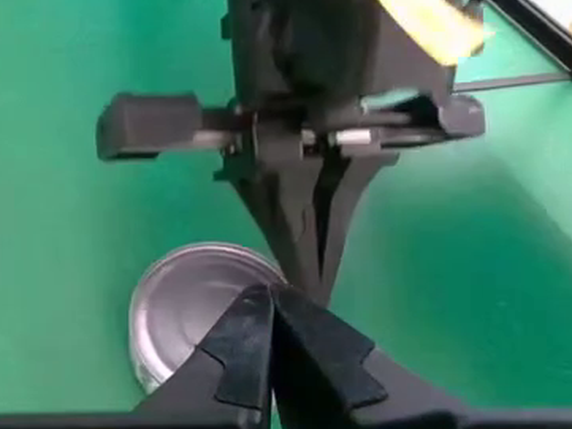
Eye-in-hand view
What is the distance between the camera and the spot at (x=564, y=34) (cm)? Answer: 59.3
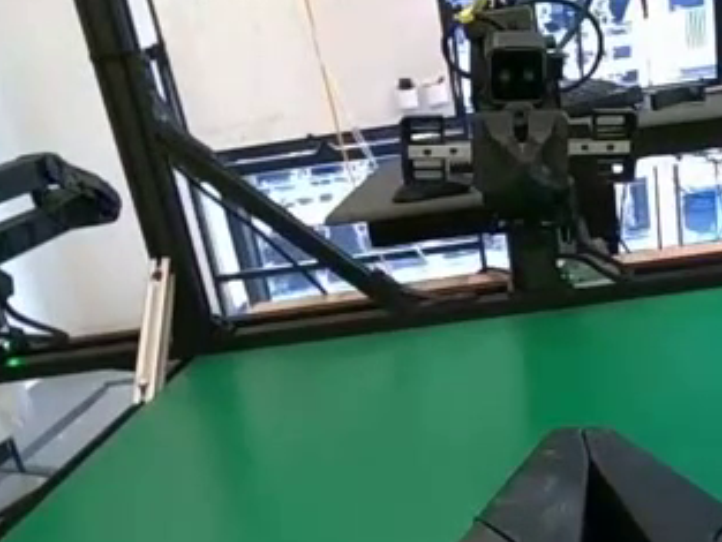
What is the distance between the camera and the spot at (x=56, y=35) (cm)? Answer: 289.3
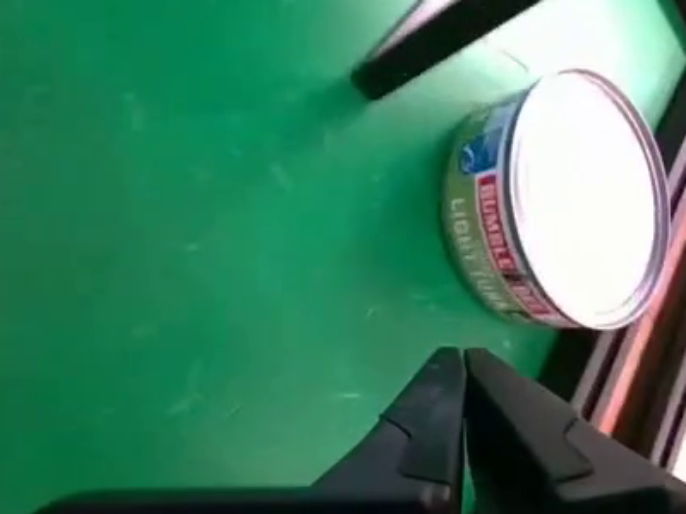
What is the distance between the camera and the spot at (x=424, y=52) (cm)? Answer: 15.3
